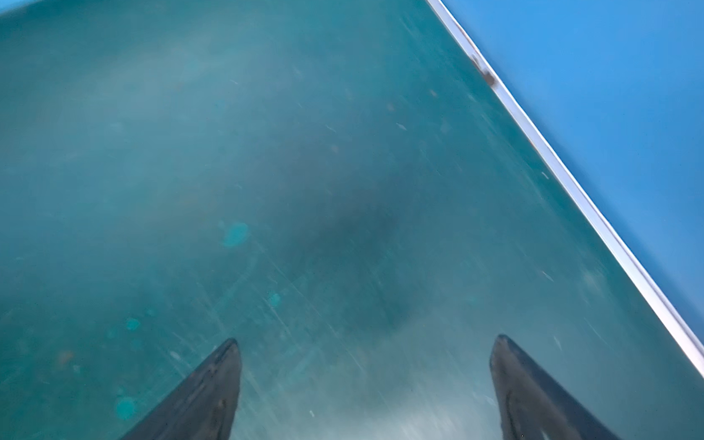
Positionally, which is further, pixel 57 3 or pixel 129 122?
pixel 57 3

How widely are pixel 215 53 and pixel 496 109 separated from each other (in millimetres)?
265

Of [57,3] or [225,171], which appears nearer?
[225,171]

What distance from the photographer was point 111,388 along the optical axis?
0.196m

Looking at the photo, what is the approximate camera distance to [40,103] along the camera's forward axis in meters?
0.258

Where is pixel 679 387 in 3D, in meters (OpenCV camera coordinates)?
(0.210, 0.100, 0.184)

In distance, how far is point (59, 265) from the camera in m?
0.218

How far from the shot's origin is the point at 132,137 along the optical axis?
243mm

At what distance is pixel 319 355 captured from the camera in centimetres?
19.6

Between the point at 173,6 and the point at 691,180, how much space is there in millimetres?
432

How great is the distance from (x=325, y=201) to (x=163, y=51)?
21.8 cm

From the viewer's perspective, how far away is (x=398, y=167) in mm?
227

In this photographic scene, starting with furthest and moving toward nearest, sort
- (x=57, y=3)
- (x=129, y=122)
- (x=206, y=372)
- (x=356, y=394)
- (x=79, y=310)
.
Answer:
(x=57, y=3), (x=129, y=122), (x=79, y=310), (x=356, y=394), (x=206, y=372)

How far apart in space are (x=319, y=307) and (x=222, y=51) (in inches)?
9.43

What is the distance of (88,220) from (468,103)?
32.3 centimetres

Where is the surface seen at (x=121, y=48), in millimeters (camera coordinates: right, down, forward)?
(-225, -157, 270)

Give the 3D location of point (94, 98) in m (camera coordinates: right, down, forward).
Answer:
(-0.235, -0.104, 0.256)

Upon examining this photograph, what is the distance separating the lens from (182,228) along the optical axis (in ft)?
0.725

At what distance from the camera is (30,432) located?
0.633ft

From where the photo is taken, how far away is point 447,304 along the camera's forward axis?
0.657 ft

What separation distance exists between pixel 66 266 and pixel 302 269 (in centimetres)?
17.6

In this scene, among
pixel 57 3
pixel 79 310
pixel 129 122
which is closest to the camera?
pixel 79 310
